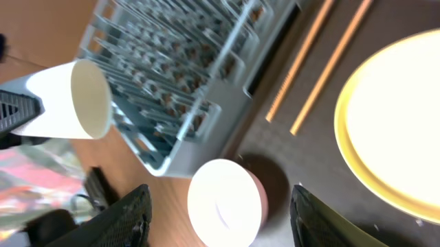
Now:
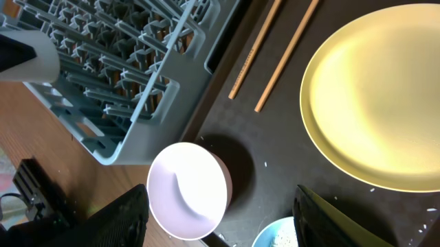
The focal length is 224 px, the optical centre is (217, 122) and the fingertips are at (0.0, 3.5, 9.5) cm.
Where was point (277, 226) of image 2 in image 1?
out of view
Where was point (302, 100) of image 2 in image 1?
[338, 119]
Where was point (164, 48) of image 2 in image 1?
[208, 74]
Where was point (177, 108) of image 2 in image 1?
[218, 127]
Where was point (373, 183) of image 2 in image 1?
[418, 215]
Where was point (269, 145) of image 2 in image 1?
[304, 167]
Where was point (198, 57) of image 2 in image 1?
[238, 82]
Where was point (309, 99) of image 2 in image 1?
[344, 119]
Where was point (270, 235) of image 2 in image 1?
out of view
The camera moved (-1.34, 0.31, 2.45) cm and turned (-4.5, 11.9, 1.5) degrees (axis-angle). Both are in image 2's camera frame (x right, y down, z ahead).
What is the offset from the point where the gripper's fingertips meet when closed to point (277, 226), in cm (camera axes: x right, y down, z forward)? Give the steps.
In image 1: out of view, so can't triangulate
Estimated depth ≈ 24.8 cm
Right of the camera = (x − centre x) × depth ÷ focal length = (277 − 217) × 24.8 ÷ 224 = 6.6 cm
Down from the camera = (y − centre y) × depth ÷ focal length = (226 − 122) × 24.8 ÷ 224 = 11.5 cm
From the fingertips = (right, down, depth) − fingertips = (6.6, 11.5, 24.8) − (0.0, 3.5, 9.5) = (6.6, 8.0, 15.3) cm
Is that point where the fingertips would close? no
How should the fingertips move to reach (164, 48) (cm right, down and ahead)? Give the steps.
In image 1: (208, 74)
Lens distortion: small
Without the rotation = (208, 74) rotated by (4.5, -11.9, -1.5) degrees = (158, 54)
Disparity in x = 158 − 164 = -6 px, too small to triangulate
Estimated depth ≈ 30.7 cm
Right of the camera ≈ -7.3 cm
Down from the camera ≈ -10.3 cm
From the fingertips = (right, down, depth) − fingertips = (-7.3, -10.3, 30.7) − (0.0, 3.5, 9.5) = (-7.3, -13.8, 21.2) cm
Is that point where the fingertips would close? no
